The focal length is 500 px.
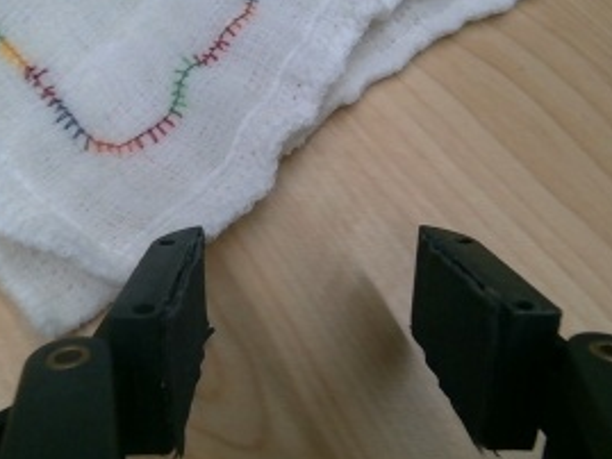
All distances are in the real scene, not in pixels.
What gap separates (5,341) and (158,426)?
0.052 m

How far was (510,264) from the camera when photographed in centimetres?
12.6

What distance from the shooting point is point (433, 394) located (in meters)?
0.111

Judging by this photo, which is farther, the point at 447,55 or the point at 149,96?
the point at 447,55

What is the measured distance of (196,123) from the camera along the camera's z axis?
0.388 ft

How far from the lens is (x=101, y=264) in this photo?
90mm

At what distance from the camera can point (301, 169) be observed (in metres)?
0.124

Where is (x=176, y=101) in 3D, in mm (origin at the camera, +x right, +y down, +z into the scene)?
(-32, -31, 119)

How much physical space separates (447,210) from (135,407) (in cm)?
9.0

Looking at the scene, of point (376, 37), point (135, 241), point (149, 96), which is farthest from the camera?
point (376, 37)

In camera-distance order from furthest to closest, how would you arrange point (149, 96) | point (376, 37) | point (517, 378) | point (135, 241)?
point (376, 37) > point (149, 96) > point (135, 241) > point (517, 378)

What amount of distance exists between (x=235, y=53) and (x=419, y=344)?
83mm

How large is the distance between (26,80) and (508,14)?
0.138 metres

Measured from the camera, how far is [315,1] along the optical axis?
133 mm

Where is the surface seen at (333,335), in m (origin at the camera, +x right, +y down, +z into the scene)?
(0.006, 0.024, 0.111)

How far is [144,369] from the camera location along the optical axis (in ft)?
0.215

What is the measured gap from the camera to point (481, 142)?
13.7 cm

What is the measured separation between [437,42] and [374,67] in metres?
0.024

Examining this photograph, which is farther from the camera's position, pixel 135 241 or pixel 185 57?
pixel 185 57

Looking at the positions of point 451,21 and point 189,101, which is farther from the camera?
point 451,21

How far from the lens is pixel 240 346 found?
107mm

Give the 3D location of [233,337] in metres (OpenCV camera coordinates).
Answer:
(-0.016, 0.024, 0.107)

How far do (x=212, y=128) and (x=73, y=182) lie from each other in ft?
0.121
